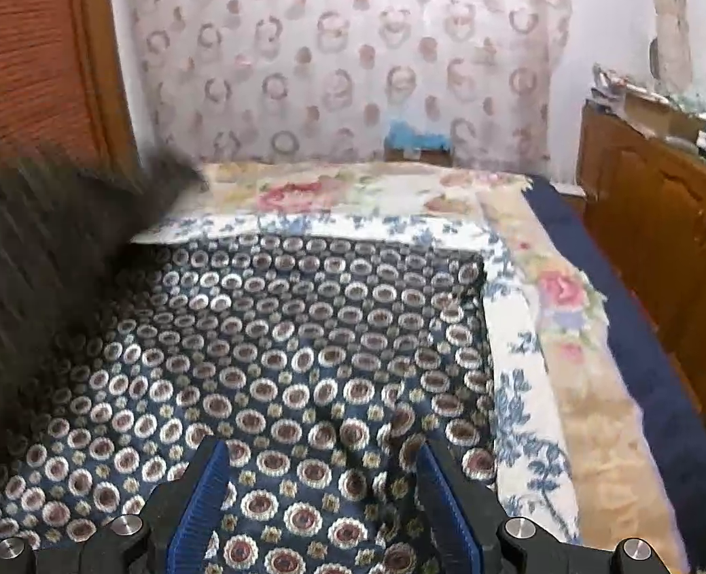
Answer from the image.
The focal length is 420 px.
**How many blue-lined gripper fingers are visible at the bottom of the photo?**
Two

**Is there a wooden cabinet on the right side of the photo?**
Yes, a brown wooden cabinet stands on the right.

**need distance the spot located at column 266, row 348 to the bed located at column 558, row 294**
Best guess: 70.3 centimetres.

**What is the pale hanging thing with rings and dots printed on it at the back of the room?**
A curtain

